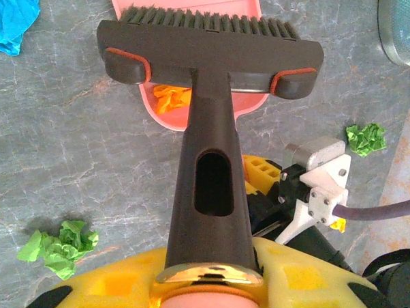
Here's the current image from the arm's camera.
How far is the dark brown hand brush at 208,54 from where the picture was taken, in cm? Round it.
Close to 15 cm.
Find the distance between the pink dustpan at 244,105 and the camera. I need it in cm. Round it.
Maybe 30 cm.
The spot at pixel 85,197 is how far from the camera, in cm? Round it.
26 cm.
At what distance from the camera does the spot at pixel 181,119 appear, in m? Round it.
Its depth is about 0.27 m.
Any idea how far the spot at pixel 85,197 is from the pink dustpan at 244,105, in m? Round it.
Estimated: 0.19 m.
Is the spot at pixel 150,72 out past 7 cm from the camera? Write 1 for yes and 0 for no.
1
